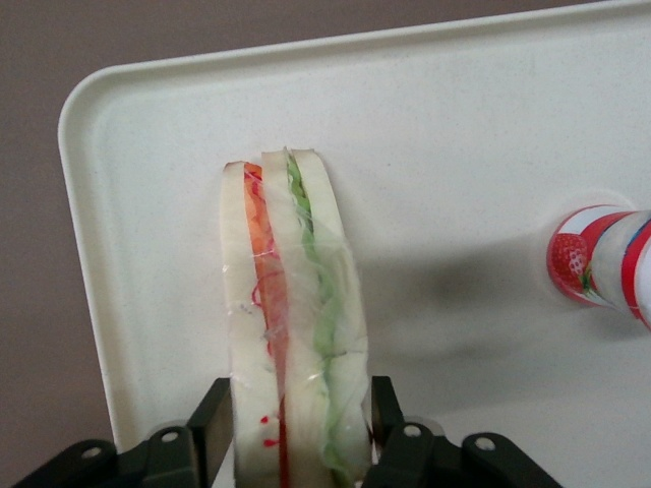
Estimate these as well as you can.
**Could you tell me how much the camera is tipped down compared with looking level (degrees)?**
85

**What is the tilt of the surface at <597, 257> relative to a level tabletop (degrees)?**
88

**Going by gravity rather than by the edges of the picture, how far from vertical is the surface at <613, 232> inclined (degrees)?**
1

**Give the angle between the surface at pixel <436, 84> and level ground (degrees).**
1

